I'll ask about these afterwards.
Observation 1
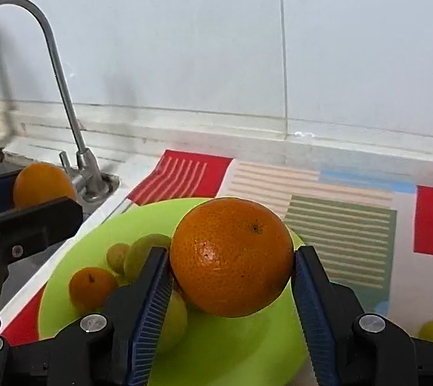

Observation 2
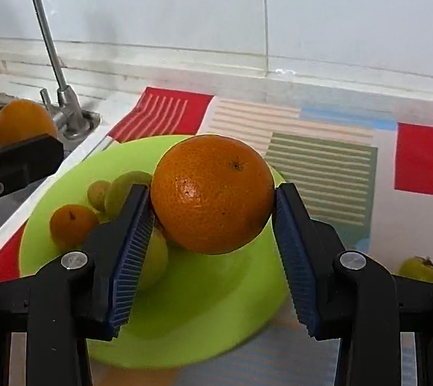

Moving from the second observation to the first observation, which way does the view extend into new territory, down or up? up
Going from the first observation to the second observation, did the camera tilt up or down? down
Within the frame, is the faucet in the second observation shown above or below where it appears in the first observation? above
